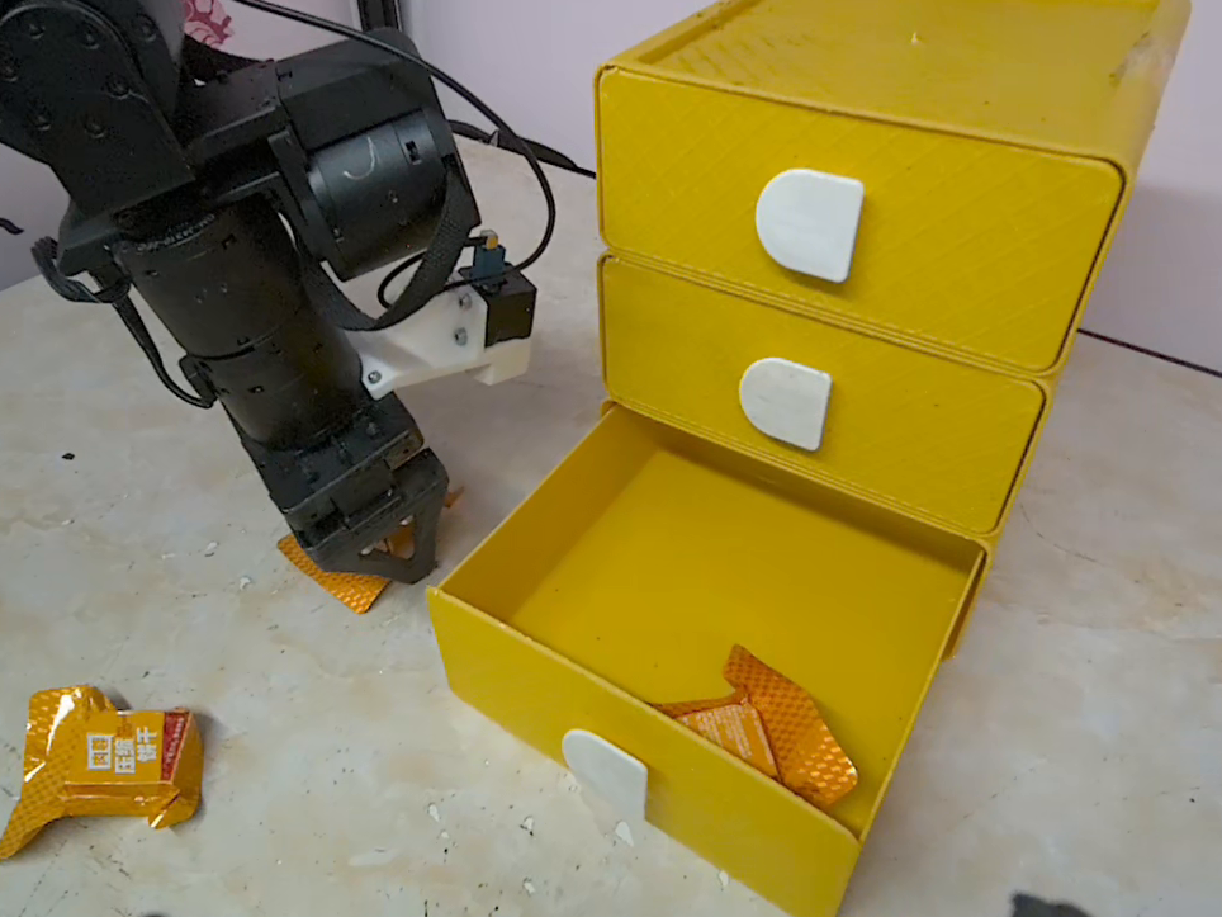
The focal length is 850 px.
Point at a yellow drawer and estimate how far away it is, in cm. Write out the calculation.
Location: (957, 90)
Endpoints: (636, 47), (1125, 192)
Size in the image = √((1125 − 636)² + (192 − 47)²) = 510 px
Real size ≈ 18.3 cm
Distance = focal length × real size / size in the image = 850 × 18.3 / 510 = 30.5 cm
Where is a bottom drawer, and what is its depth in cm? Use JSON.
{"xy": [671, 549], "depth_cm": 45.3}
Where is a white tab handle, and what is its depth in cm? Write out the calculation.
Location: (805, 217)
Endpoints: (756, 211), (855, 232)
Size in the image = √((855 − 756)² + (232 − 211)²) = 101 px
Real size ≈ 3.7 cm
Distance = focal length × real size / size in the image = 850 × 3.7 / 101 = 31.1 cm
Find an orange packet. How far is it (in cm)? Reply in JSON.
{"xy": [113, 761], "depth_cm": 34.6}
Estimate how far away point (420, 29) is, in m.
0.925
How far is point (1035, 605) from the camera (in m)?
0.424
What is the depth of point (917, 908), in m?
0.321
